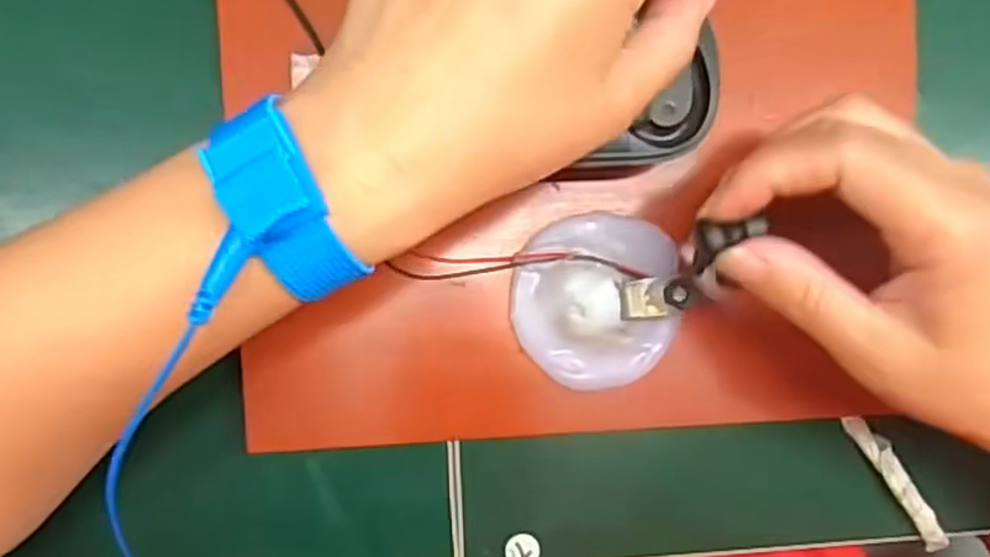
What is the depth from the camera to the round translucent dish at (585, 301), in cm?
29.7
